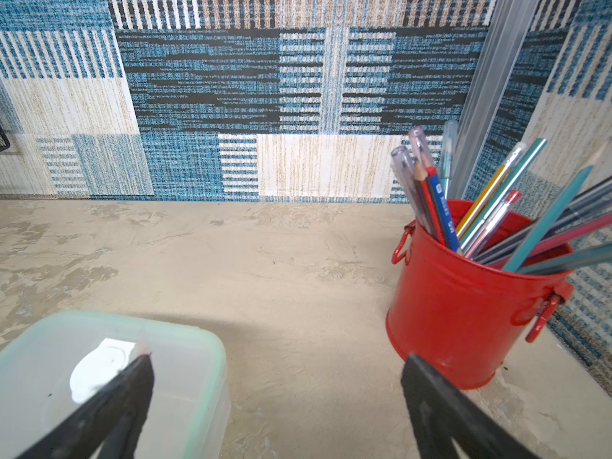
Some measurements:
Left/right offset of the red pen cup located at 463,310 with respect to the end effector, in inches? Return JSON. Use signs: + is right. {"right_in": 4.9}
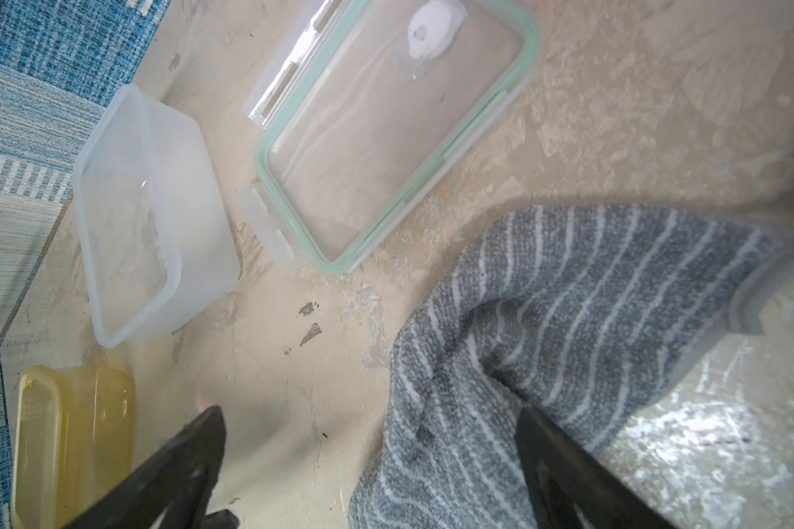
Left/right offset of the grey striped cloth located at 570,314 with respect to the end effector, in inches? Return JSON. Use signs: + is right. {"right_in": 3.8}
